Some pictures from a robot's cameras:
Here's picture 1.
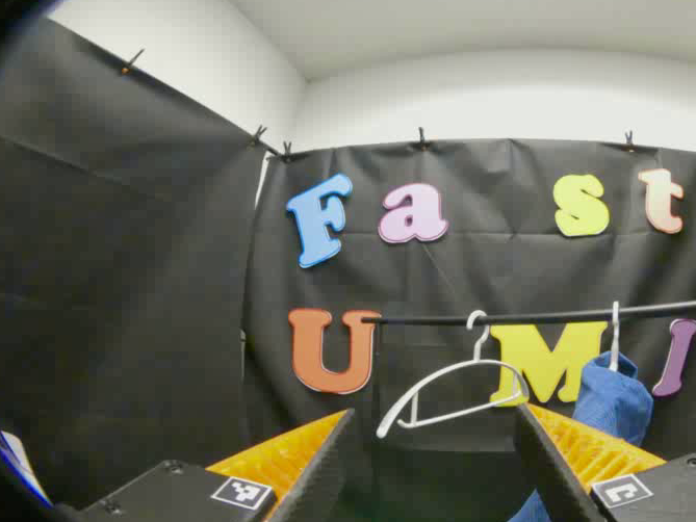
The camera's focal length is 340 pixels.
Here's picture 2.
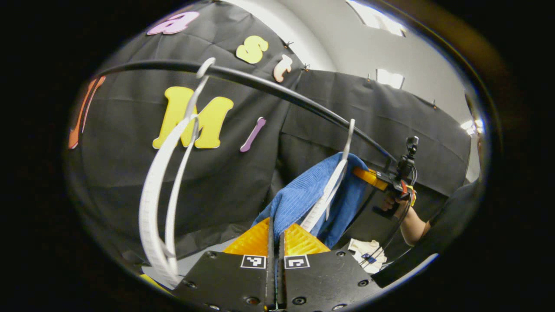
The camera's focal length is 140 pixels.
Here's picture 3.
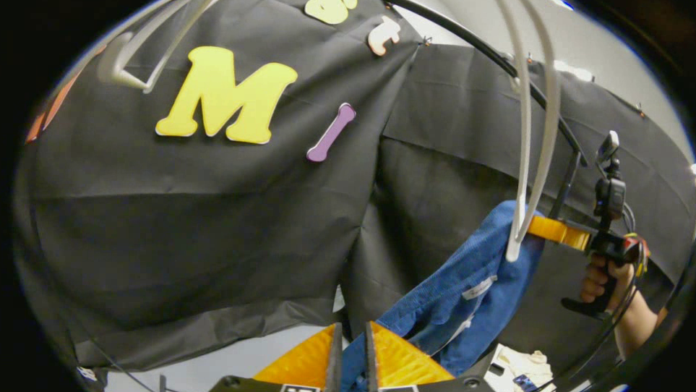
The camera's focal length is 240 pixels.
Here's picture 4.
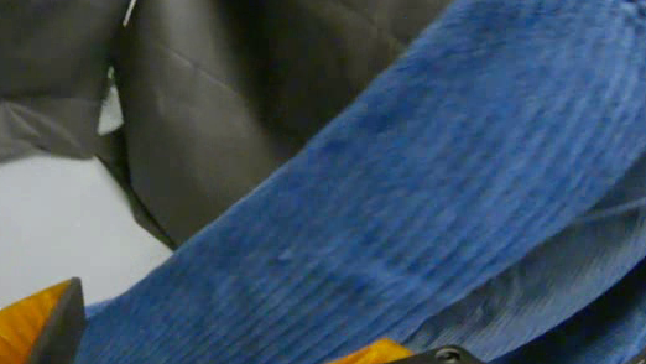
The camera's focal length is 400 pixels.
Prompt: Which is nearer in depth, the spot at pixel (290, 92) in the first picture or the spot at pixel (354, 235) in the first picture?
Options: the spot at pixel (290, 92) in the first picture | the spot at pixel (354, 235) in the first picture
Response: the spot at pixel (354, 235) in the first picture

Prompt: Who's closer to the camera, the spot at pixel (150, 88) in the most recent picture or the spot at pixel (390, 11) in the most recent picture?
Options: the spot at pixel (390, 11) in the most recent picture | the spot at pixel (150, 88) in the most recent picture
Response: the spot at pixel (390, 11) in the most recent picture

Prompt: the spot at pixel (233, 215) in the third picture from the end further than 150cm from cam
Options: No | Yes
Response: No

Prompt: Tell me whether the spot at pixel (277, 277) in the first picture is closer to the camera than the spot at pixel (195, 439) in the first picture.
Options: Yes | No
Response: No

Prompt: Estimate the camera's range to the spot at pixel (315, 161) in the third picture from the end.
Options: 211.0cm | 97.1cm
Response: 97.1cm

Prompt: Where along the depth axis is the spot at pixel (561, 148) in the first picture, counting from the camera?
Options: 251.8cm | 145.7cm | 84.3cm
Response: 84.3cm

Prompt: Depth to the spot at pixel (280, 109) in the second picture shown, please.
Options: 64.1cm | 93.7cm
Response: 93.7cm

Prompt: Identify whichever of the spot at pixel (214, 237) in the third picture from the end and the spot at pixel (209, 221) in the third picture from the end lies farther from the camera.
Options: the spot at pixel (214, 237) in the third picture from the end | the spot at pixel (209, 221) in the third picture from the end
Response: the spot at pixel (214, 237) in the third picture from the end

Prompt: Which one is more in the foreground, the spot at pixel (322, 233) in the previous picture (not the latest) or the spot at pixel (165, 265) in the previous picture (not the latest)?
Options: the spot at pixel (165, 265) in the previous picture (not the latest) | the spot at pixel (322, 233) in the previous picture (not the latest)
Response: the spot at pixel (165, 265) in the previous picture (not the latest)

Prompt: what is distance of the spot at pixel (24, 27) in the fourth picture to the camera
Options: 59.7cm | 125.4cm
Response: 59.7cm

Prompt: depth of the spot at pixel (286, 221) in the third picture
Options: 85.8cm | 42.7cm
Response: 85.8cm

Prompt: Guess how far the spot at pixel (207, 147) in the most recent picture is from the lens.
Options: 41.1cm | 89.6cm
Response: 89.6cm

